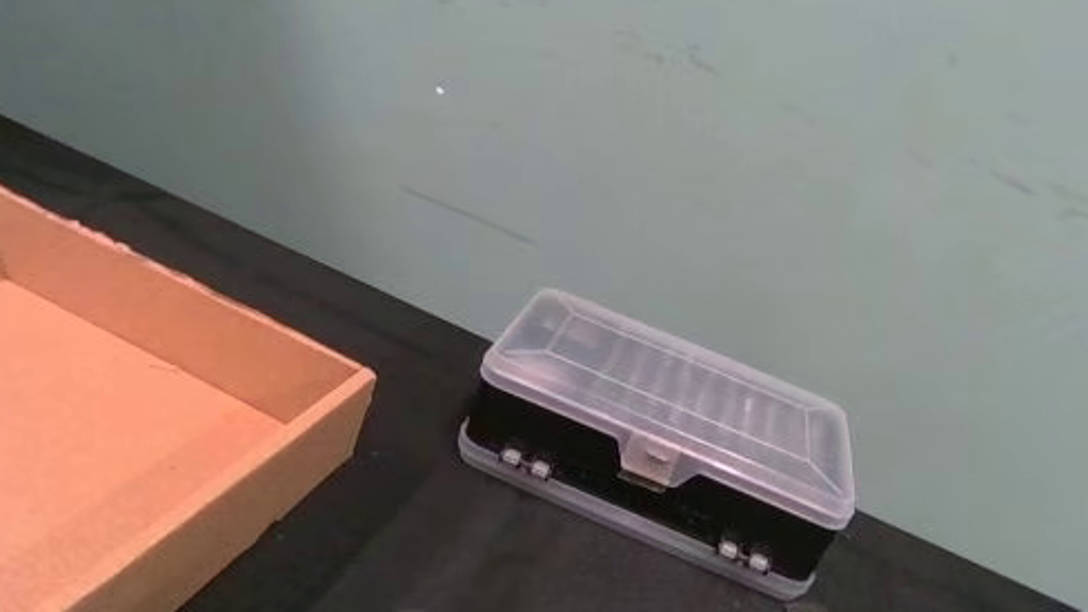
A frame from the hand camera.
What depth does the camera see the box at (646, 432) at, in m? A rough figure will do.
~0.34 meters
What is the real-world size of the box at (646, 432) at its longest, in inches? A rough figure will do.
~6 inches
